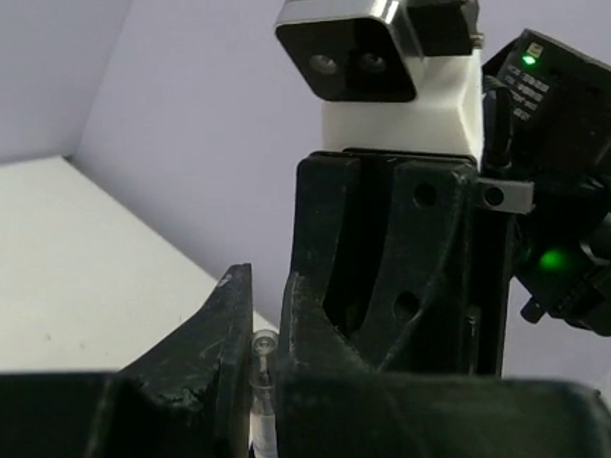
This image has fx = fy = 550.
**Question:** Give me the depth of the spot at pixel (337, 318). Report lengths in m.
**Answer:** 0.173 m

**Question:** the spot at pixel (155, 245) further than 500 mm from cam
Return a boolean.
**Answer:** true

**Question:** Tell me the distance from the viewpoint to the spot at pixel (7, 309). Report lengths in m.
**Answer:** 0.584 m

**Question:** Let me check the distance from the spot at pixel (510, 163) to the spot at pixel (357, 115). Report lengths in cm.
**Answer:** 7.7 cm

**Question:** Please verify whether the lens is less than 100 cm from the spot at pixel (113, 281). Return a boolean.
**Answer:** true

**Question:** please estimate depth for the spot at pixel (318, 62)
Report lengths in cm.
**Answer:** 18.0 cm

